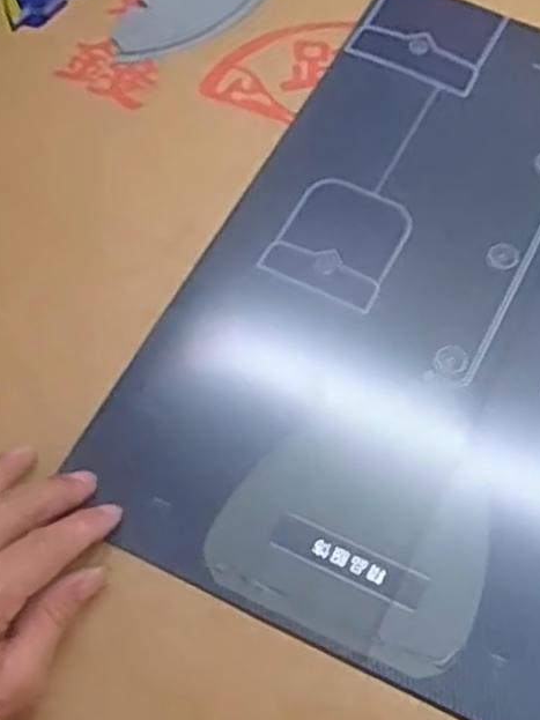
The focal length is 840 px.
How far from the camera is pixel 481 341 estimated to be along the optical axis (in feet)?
1.38

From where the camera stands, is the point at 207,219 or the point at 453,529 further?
the point at 207,219

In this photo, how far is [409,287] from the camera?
44.0 centimetres

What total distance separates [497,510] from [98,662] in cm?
19.2

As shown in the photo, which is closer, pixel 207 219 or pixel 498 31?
pixel 207 219

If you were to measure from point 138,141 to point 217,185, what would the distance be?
2.24 inches

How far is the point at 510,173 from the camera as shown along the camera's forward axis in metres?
0.47

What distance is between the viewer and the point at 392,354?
0.42 meters

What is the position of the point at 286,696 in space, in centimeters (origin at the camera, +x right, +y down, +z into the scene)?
(0.7, 14.5, 34.8)

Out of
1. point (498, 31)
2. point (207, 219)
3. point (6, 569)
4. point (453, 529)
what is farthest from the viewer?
point (498, 31)

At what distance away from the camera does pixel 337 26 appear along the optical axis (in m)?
0.53

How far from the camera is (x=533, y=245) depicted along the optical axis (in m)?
0.45

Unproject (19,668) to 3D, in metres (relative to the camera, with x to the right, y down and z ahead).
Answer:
(-0.100, 0.124, 0.336)

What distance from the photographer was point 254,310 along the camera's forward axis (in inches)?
17.40

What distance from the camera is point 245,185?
478mm

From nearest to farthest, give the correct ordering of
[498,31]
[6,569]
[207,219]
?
[6,569]
[207,219]
[498,31]

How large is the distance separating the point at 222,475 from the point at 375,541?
7.9cm

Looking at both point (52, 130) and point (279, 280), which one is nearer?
point (279, 280)

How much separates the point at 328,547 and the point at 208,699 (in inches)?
3.33

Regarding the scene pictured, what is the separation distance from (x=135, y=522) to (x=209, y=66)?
283mm

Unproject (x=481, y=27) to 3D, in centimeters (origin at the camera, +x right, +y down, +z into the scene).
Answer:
(13.0, -20.1, 52.7)

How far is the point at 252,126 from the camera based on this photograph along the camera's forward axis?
499 mm

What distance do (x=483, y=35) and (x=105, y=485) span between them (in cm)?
35.1
